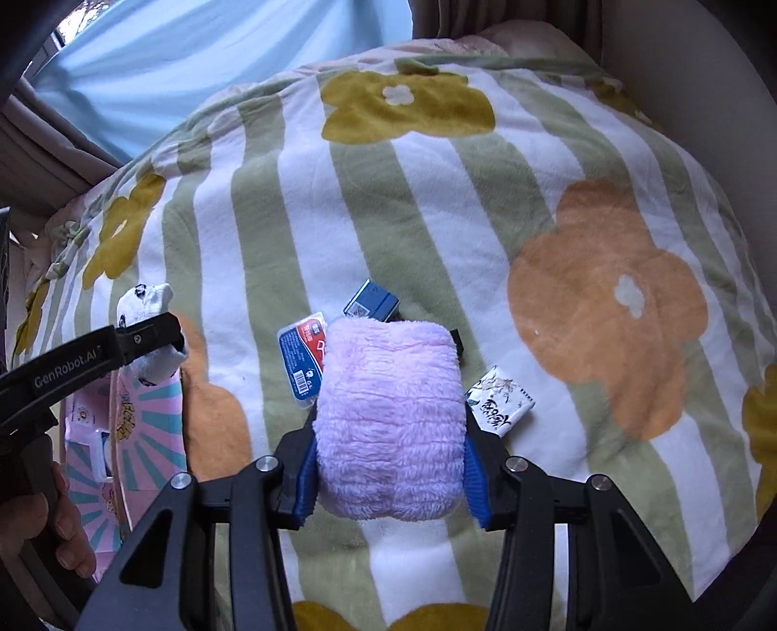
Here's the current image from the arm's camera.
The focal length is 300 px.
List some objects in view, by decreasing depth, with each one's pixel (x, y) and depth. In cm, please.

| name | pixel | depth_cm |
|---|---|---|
| dark blue small box | [371, 300] | 24.8 |
| white floral packet | [497, 402] | 21.3 |

